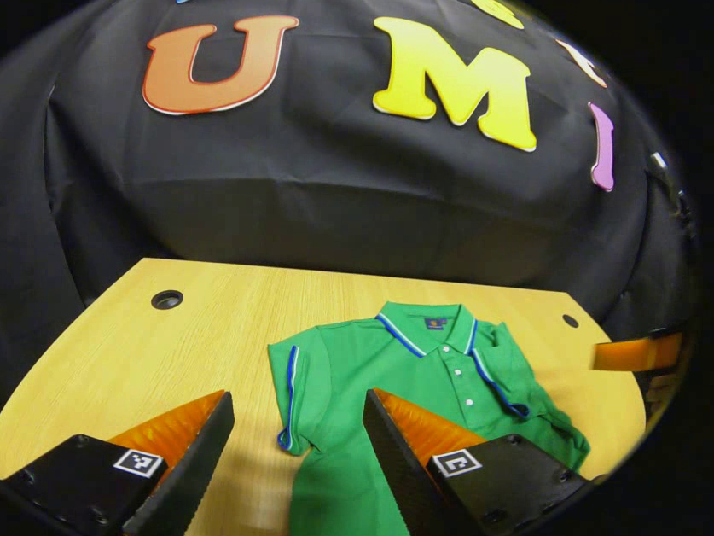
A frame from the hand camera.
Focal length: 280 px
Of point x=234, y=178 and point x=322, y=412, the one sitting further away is point x=234, y=178.
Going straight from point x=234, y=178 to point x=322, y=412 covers 42 centimeters.
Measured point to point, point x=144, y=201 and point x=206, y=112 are 23 centimeters apart.
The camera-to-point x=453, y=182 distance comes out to 46 centimeters.
